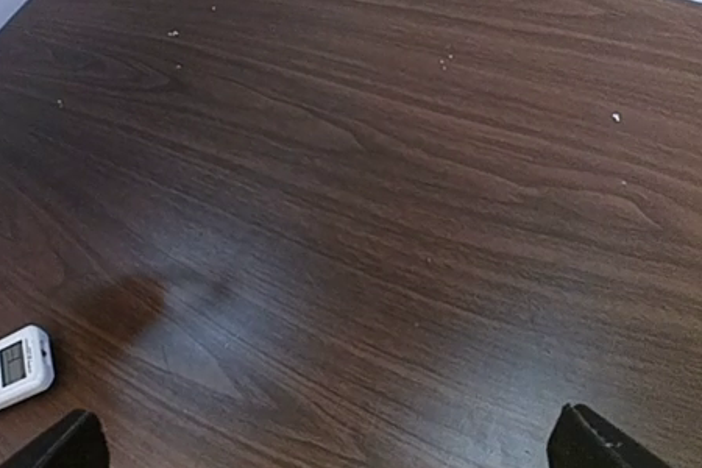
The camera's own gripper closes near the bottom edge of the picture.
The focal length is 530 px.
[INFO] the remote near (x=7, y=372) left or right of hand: left
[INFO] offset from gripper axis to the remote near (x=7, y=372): left by 8.9 in and down by 6.8 in
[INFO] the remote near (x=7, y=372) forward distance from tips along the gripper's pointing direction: 6.4 in
